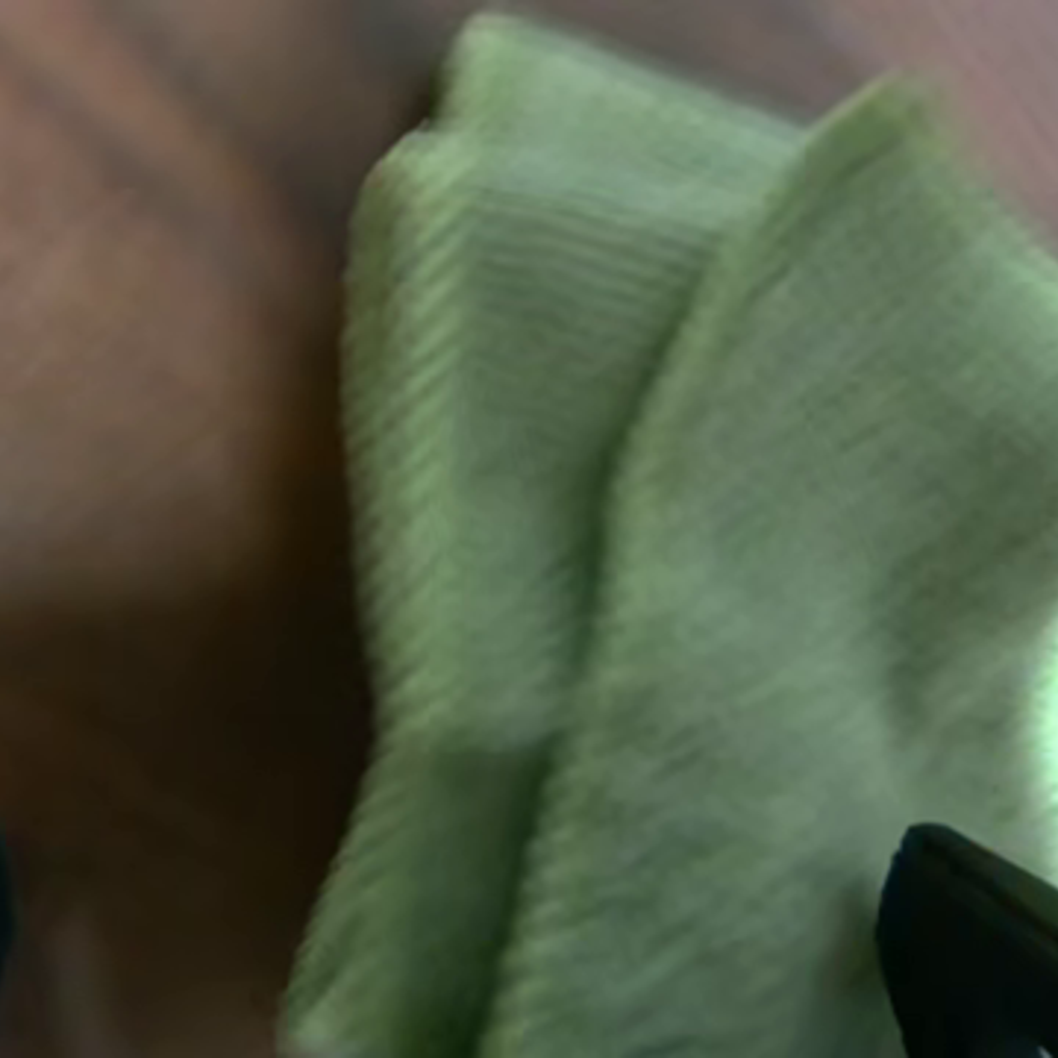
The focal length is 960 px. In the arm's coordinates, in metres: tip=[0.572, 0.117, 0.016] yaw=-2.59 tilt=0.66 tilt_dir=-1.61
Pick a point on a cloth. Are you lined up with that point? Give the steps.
Cloth: at (862, 530)
Where the gripper would land if it went straight down: (427, 868)
Offset right in the picture ≈ 0.051 m
Offset up in the picture ≈ 0.035 m
Picture right, in the arm's axes = (cos(yaw), sin(yaw)) = (cos(-2.59), sin(-2.59)) = (-0.852, -0.524)
Picture up, in the arm's axes = (-sin(yaw), cos(yaw)) = (0.524, -0.852)
Move = offset right × picture right + offset up × picture up = 0.051 × (-0.852, -0.524) + 0.035 × (0.524, -0.852) = (-0.025, -0.057) m
New position = tip + move = (0.572, 0.117) + (-0.025, -0.057) = (0.547, 0.060) m
Length of the move = √((-0.025)² + (-0.057)²) = 0.062 m
Lined up (within 0.02 m)? 0.062 ≥ 0.02, so no
